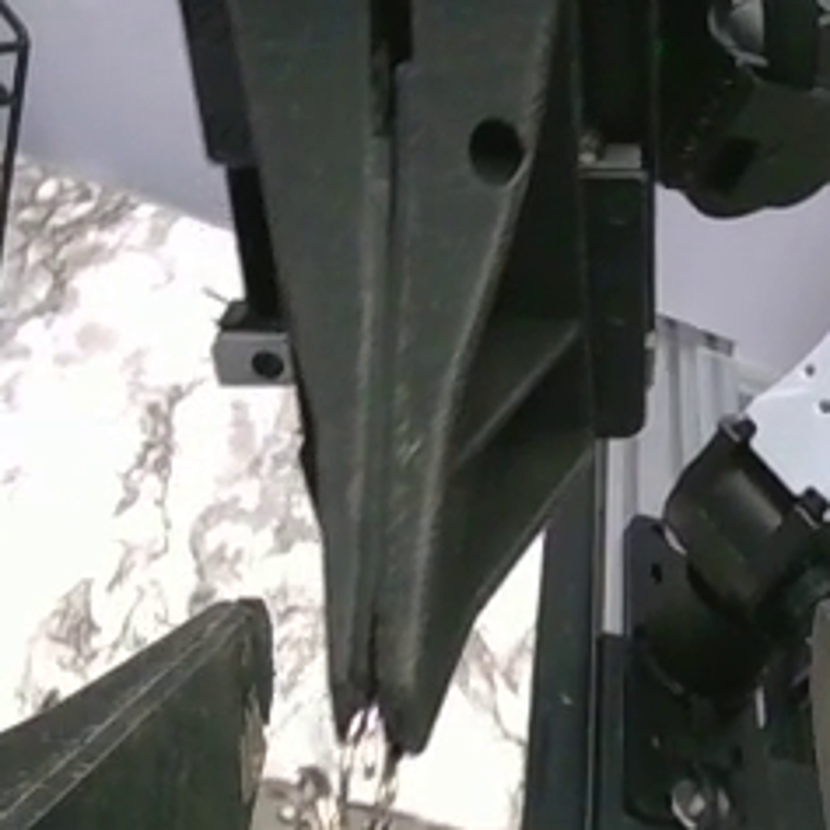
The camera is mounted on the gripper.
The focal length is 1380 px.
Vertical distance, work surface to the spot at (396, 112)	38.9 centimetres
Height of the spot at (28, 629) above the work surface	0.0 centimetres
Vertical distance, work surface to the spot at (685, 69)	36.3 centimetres
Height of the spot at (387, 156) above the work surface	38.4 centimetres
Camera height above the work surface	47.9 centimetres
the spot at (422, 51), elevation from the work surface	39.8 centimetres
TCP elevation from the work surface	37.5 centimetres
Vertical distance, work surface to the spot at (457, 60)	39.9 centimetres
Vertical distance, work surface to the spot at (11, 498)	0.0 centimetres
